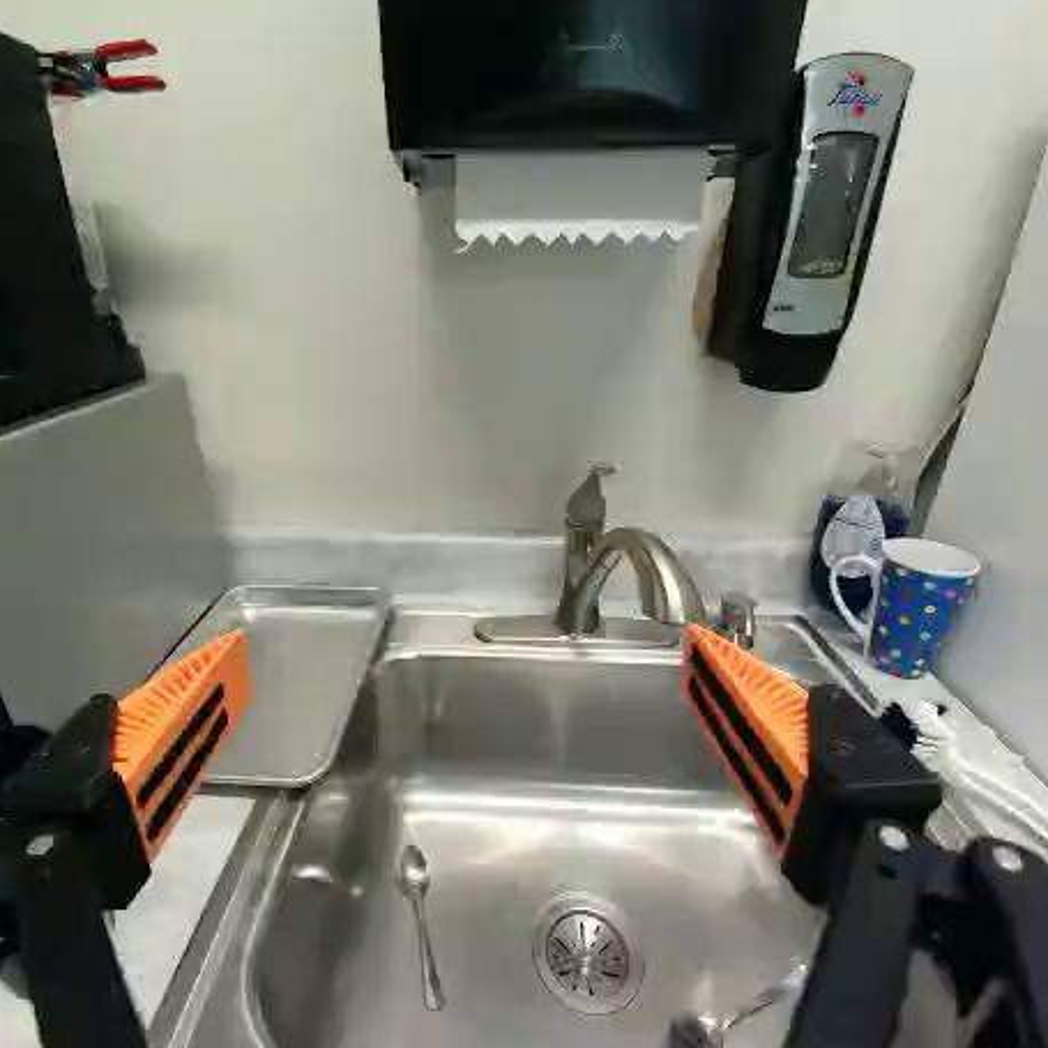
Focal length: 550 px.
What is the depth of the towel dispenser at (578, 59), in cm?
38.6
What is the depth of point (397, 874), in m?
0.628
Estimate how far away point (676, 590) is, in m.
0.455
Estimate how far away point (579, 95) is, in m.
0.387
